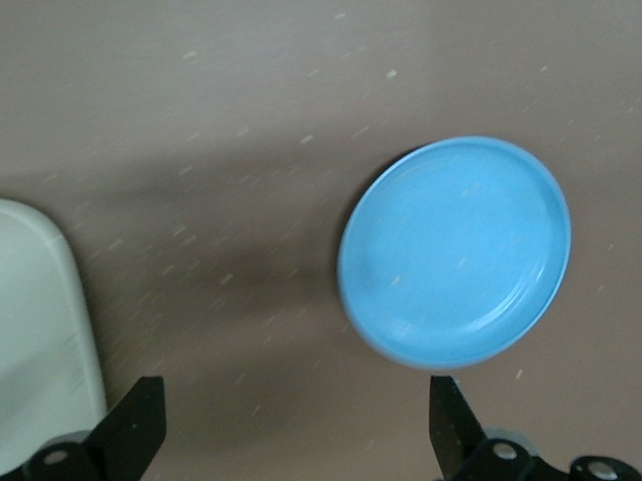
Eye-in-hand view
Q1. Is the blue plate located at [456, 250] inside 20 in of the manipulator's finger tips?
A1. Yes.

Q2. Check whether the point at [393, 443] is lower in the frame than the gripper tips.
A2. Yes.

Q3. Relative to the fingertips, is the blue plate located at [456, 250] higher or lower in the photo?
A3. Higher.

